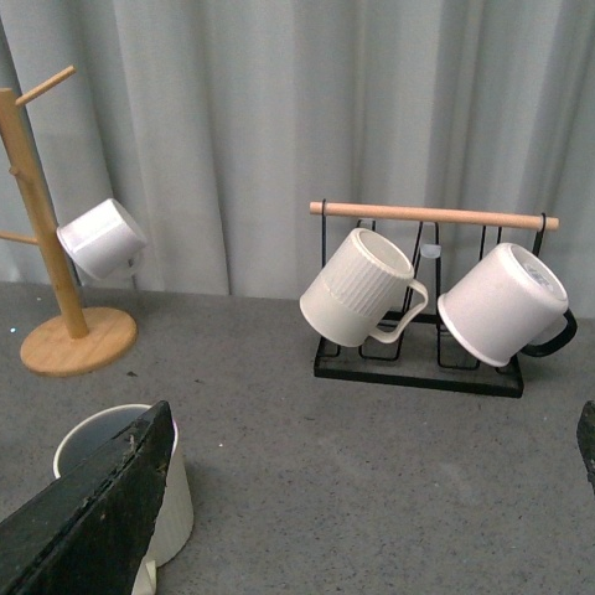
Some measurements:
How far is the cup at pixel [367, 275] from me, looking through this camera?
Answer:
about 45.6 cm
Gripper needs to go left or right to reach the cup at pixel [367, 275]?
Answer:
right
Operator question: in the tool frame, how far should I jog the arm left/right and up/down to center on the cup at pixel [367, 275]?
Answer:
right by 2.9 cm; down by 13.6 cm
